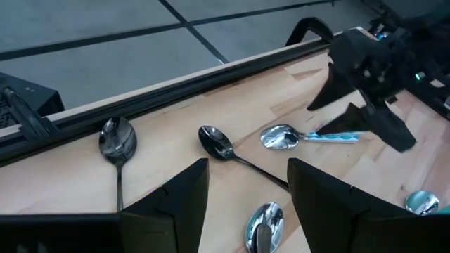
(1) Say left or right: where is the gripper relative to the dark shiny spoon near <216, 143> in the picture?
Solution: right
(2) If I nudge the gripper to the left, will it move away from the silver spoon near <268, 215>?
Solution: yep
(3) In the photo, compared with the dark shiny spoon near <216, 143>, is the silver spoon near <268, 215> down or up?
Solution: down
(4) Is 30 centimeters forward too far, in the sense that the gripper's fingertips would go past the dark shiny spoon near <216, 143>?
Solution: yep
